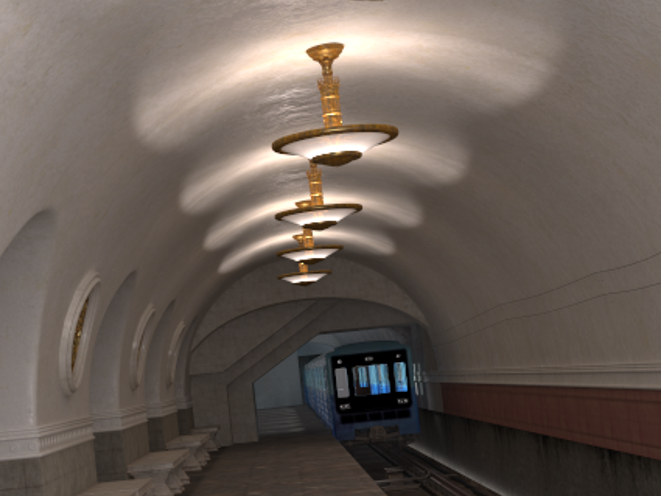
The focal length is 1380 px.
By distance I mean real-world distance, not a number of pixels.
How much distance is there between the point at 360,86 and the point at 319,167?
478 cm

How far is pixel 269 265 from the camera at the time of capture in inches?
1189

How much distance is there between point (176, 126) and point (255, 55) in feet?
4.34

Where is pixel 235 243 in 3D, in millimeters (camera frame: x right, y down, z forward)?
(-1588, -77, 23039)

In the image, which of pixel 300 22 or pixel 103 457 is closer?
pixel 300 22

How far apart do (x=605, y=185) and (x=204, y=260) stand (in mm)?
10616

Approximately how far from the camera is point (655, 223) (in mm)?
11848

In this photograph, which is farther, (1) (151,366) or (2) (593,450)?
(1) (151,366)

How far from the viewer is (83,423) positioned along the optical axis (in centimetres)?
1397

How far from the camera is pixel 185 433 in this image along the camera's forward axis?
2924 cm

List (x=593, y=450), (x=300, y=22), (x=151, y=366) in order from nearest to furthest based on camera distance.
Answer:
(x=300, y=22), (x=593, y=450), (x=151, y=366)

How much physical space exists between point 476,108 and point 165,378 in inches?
512

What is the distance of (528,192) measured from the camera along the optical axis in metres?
14.7

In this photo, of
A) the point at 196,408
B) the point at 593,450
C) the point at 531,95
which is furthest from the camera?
the point at 196,408

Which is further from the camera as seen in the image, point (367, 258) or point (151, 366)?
point (367, 258)

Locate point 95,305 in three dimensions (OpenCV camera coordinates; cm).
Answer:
(-234, 57, 1358)

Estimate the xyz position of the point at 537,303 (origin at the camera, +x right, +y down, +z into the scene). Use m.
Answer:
(2.62, 0.72, 18.06)

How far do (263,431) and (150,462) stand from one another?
2037 centimetres

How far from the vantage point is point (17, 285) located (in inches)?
439

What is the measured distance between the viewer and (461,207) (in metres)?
17.9

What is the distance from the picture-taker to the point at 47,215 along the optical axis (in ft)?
33.9

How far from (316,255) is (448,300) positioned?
5587 mm

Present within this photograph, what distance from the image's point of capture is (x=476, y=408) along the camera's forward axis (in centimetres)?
2565
